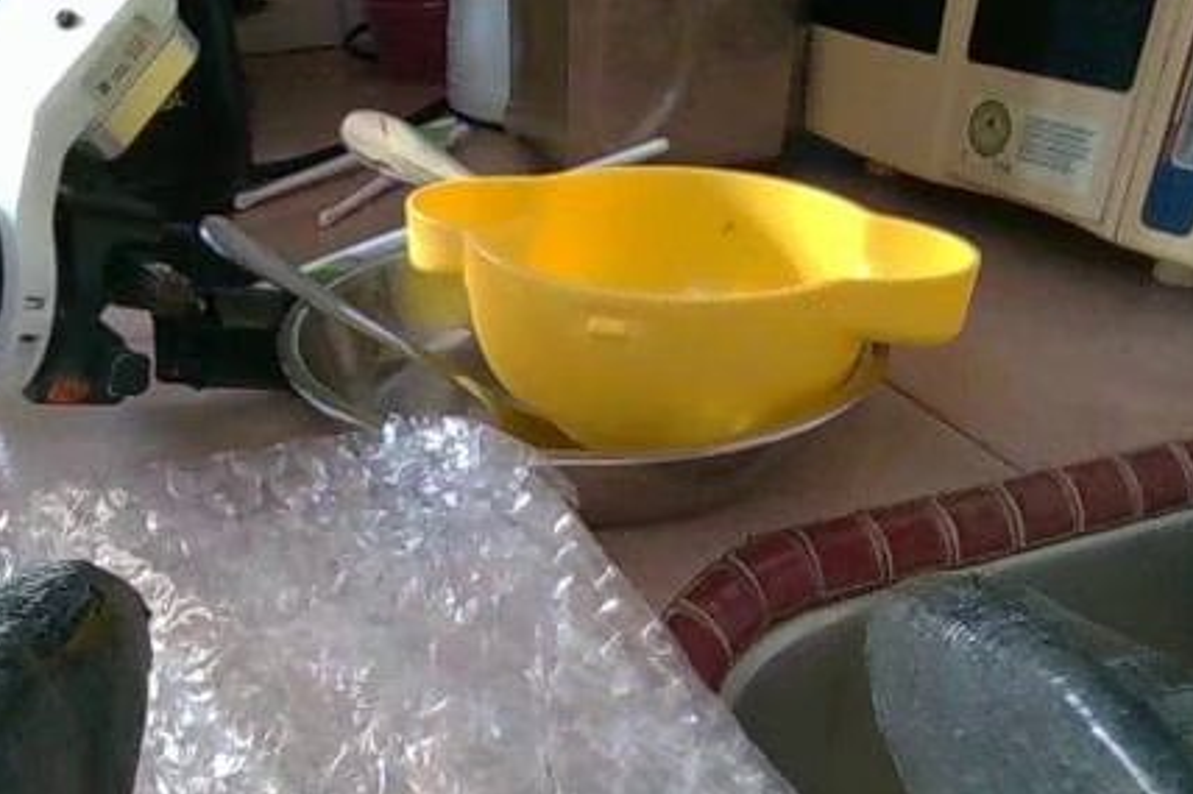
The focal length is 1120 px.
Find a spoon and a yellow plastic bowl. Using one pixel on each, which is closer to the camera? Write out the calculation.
Spoon: pixel (352, 313), depth ~ 31.9 cm
Yellow plastic bowl: pixel (656, 305), depth ~ 24.6 cm
Compare the depths: 24.6 < 31.9
Closer: yellow plastic bowl
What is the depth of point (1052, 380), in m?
0.332
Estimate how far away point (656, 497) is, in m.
0.263
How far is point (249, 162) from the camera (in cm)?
51.0
